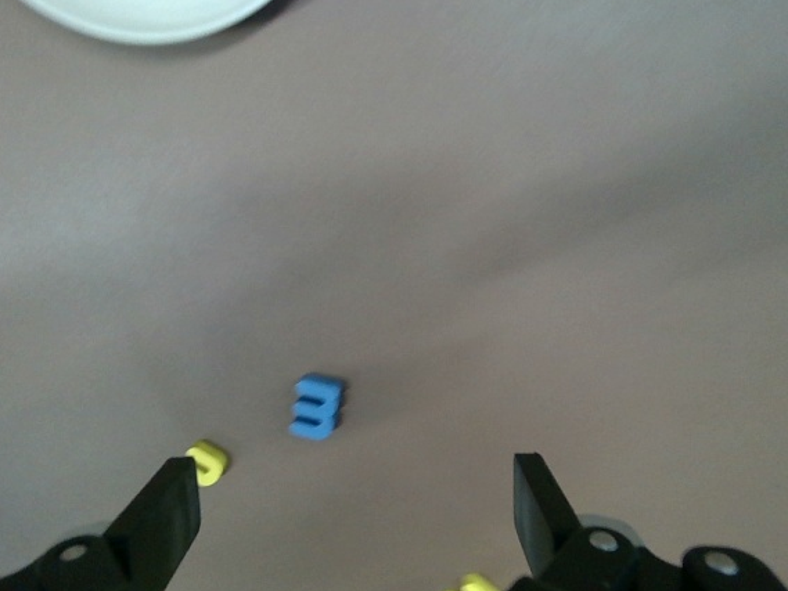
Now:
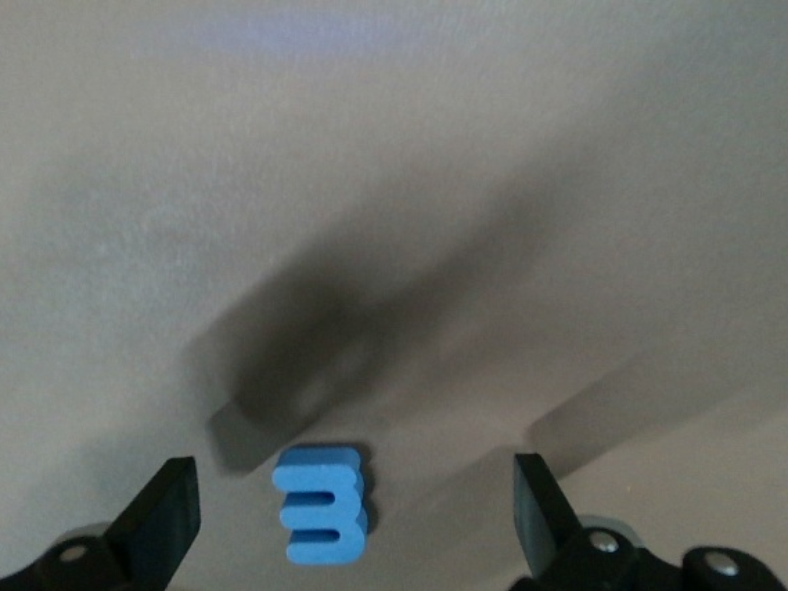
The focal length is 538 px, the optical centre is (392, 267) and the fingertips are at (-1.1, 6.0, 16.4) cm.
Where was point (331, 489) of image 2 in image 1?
[324, 397]
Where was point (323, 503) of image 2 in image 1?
[317, 404]
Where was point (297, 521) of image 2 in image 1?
[301, 411]
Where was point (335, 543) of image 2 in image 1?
[316, 427]
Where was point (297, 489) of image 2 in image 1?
[307, 394]
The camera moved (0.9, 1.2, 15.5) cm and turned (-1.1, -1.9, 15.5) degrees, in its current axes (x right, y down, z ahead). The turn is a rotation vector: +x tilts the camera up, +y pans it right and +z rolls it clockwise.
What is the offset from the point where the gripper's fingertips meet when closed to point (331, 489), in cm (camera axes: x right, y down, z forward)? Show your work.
Match in image 1: (324, 397)
Lens distortion: small
With the camera's turn undone = (324, 397) rotated by (1.1, 1.9, -15.5) degrees = (378, 397)
Disparity in y = 397 − 489 = -92 px
Pixels from centre = 397 − 267 = 130 px
Depth = (focal length × move down − pixels from centre × move ahead) ÷ disparity = (538 × 1.2 − 130 × 15.5) ÷ (-92) = (645.6 − 2015) ÷ (-92) = -1369.4 ÷ (-92) = 14.9 cm
Right of the camera = (x − centre x) × depth ÷ focal length = (331 − 392) × 14.9 ÷ 538 = -1.7 cm
Down from the camera = (y − centre y) × depth ÷ focal length = (489 − 267) × 14.9 ÷ 538 = 6.1 cm
Offset = (right, down, depth) − fingertips = (-1.7, 6.1, 14.9) − (-1.1, 6.0, 16.4) = (-0.6, 0.1, -1.5) cm
If I closed now, would that point be between the fingertips? yes
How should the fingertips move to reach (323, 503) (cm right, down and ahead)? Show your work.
Match in image 1: (317, 404)
Lens distortion: small
With the camera's turn undone = (317, 404) rotated by (1.1, 1.9, -15.5) degrees = (373, 405)
Disparity in y = 405 − 503 = -98 px
Pixels from centre = 405 − 267 = 138 px
Depth = (focal length × move down − pixels from centre × move ahead) ÷ disparity = (538 × 1.2 − 138 × 15.5) ÷ (-98) = (645.6 − 2139) ÷ (-98) = -1493.4 ÷ (-98) = 15.2 cm
Right of the camera = (x − centre x) × depth ÷ focal length = (323 − 392) × 15.2 ÷ 538 = -1.9 cm
Down from the camera = (y − centre y) × depth ÷ focal length = (503 − 267) × 15.2 ÷ 538 = 6.7 cm
Offset = (right, down, depth) − fingertips = (-1.9, 6.7, 15.2) − (-1.1, 6.0, 16.4) = (-0.8, 0.7, -1.2) cm
If I closed now, would that point be between the fingertips? yes
